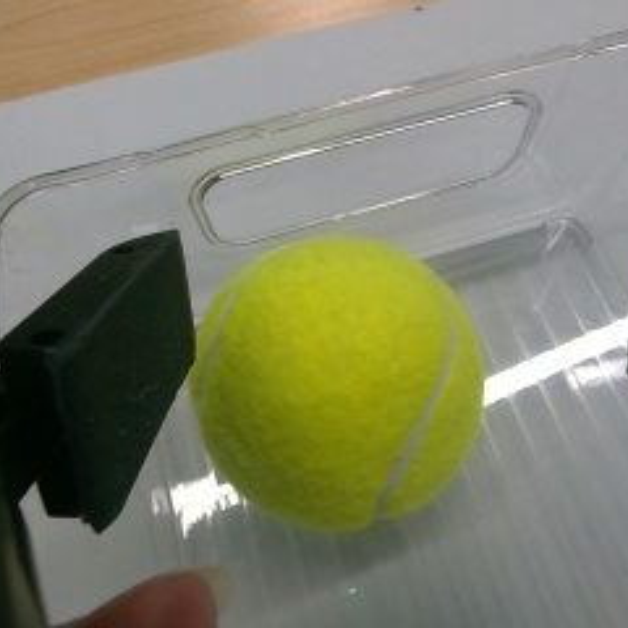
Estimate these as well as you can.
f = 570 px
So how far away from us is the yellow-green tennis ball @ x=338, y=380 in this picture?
0.111 meters
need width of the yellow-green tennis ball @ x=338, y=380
0.062 meters
